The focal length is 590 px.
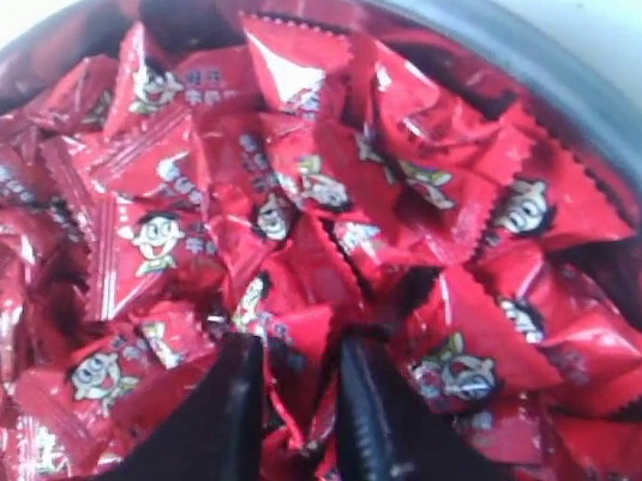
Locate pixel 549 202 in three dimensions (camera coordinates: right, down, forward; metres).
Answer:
(0.042, -0.007, 0.111)

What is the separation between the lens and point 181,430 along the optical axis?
0.080 m

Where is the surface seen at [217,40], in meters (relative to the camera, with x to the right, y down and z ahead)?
(-0.025, -0.048, 0.140)

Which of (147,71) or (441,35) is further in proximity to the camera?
(147,71)

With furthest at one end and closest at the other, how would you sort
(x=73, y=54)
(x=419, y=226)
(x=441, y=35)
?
(x=73, y=54)
(x=419, y=226)
(x=441, y=35)

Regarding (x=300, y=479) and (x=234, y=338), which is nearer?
(x=234, y=338)

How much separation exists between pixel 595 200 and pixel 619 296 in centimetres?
2.5

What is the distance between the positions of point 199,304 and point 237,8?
0.225 ft

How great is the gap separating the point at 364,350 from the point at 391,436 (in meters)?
0.026

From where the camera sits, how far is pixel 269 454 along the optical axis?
144mm

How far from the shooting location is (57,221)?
0.157 metres

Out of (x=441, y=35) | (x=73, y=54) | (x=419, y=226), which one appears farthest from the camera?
(x=73, y=54)

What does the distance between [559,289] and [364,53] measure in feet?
0.204

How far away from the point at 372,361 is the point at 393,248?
3.2cm

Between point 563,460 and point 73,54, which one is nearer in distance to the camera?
point 563,460

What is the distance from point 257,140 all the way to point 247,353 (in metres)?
0.050

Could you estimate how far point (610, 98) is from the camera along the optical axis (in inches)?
3.68

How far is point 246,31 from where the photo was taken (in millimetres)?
133

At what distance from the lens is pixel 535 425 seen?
122 mm

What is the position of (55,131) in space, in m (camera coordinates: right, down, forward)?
(-0.068, -0.028, 0.151)

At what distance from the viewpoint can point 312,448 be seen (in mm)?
146

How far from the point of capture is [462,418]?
5.15 inches

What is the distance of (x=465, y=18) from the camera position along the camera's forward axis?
9.9cm
